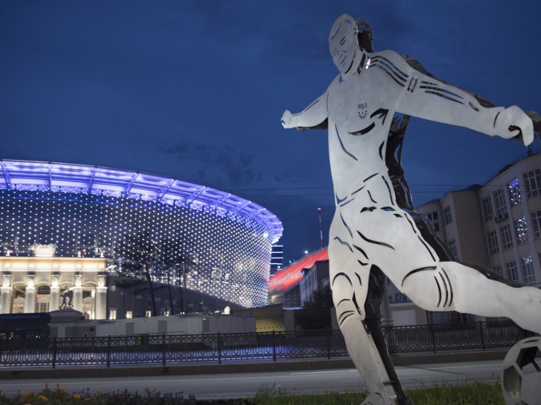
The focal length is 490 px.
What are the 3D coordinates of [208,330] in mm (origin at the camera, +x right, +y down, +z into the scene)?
(-3845, 7940, 30298)

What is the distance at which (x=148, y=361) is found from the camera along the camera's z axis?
18466 millimetres

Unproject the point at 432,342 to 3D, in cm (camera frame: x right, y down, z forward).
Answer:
(609, 526, 1822)

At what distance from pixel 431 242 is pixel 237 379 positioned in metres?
11.2

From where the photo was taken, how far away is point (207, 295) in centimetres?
7457

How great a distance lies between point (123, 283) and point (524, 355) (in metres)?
54.7

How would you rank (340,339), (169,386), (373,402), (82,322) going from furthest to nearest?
(82,322) > (340,339) > (169,386) > (373,402)

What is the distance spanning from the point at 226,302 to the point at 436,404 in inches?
2933

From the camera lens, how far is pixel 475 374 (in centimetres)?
1167

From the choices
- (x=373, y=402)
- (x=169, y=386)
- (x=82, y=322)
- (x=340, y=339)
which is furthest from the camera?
(x=82, y=322)

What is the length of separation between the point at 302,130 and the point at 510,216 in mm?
36664

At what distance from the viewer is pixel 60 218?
70148mm

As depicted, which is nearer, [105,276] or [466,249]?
[466,249]

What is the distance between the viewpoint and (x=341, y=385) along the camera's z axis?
34.9ft

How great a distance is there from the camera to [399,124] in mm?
4299

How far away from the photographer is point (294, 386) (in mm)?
10640

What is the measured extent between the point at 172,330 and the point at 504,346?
19.8 m

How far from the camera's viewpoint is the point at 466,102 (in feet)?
11.6

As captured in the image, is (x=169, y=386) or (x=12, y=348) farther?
(x=12, y=348)

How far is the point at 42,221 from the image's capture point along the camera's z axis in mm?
69631

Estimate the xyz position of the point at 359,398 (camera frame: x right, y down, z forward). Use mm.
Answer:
(1074, 2359, 5824)

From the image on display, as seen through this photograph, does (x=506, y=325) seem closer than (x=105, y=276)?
Yes

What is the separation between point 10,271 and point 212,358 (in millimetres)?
53629
